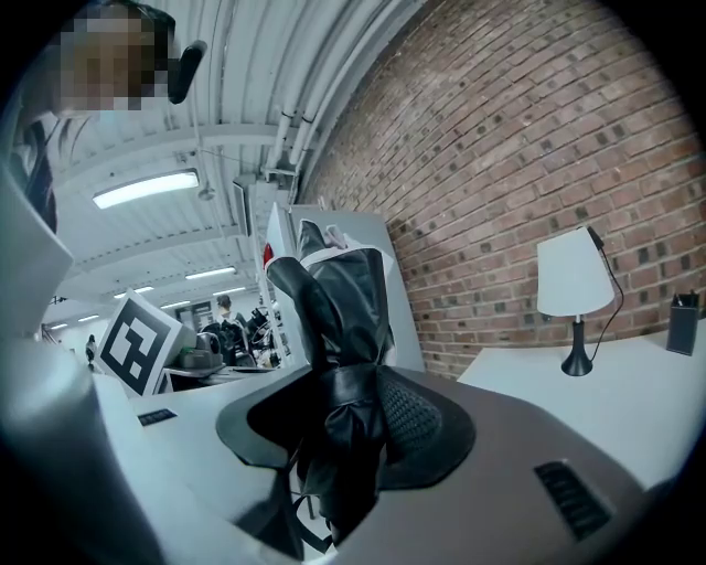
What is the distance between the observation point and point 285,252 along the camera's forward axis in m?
0.547

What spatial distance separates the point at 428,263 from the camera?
2.422ft

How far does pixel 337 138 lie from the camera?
3.648 ft

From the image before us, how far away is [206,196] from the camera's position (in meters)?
1.242

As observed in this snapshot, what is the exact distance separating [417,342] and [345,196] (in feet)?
3.630

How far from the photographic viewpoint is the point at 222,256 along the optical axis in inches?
111.76

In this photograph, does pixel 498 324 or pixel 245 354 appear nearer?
pixel 498 324

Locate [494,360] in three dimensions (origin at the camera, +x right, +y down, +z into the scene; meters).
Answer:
(0.529, 0.283, 0.451)

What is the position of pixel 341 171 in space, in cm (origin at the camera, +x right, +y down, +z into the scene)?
(-5.8, -86.9, 115.9)

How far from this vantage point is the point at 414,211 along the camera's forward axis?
74.0 cm

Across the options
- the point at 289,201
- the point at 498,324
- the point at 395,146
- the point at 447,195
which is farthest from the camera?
the point at 289,201

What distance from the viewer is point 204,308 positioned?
2.739 m

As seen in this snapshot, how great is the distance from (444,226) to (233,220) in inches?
115.99

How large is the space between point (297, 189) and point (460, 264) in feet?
6.175

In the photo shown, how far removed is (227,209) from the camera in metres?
2.017

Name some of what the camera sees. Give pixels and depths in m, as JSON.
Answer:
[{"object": "umbrella", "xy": [337, 320], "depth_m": 0.097}]

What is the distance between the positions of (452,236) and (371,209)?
1.801ft

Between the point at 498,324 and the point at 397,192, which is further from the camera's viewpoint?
the point at 397,192
